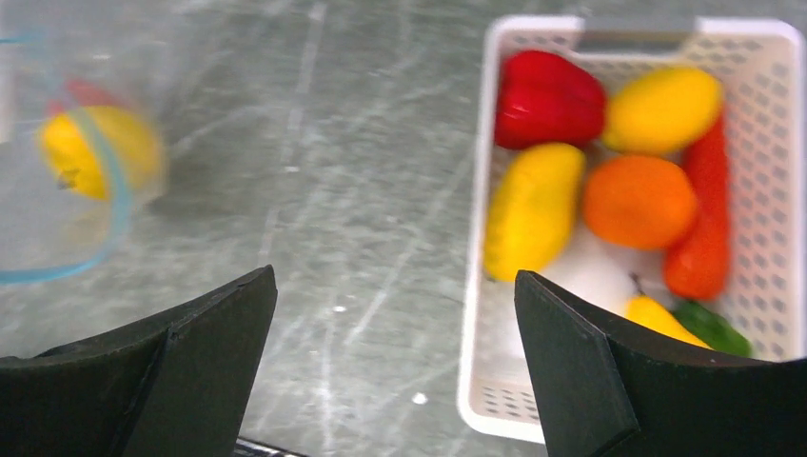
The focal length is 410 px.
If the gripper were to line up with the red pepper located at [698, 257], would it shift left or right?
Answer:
right
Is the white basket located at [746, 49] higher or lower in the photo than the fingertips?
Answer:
higher
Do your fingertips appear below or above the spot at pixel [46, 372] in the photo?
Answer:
above
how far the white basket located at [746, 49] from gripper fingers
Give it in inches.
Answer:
~12.6 in
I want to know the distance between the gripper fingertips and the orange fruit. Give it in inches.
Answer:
~8.7 in
